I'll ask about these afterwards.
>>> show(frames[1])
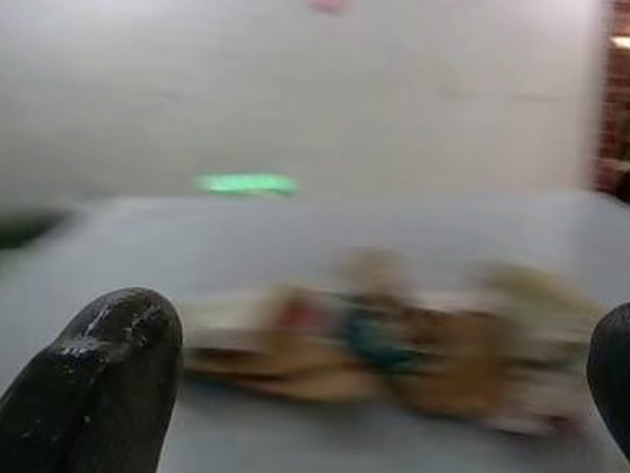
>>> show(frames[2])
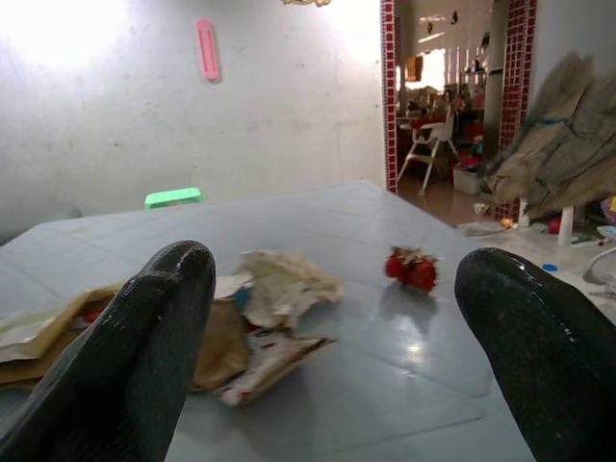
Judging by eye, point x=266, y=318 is 36 centimetres from the camera.
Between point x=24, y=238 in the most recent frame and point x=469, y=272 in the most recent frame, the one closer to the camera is point x=469, y=272 in the most recent frame.
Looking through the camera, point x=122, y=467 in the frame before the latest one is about 8 centimetres away.
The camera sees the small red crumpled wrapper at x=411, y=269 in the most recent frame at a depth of 41 centimetres.
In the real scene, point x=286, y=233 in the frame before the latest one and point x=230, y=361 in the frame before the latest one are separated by 43 centimetres, point to point.
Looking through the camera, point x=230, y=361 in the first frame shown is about 42 centimetres away.
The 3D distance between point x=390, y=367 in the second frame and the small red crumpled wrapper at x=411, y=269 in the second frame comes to 14 centimetres.
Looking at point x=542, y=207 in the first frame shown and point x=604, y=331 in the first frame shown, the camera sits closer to point x=604, y=331 in the first frame shown.
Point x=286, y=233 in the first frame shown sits 85 centimetres from the camera.
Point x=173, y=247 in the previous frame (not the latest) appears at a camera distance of 82 centimetres.
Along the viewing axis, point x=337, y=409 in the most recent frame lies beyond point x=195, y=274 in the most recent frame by 17 centimetres.
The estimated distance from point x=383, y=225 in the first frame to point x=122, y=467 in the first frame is 81 centimetres.
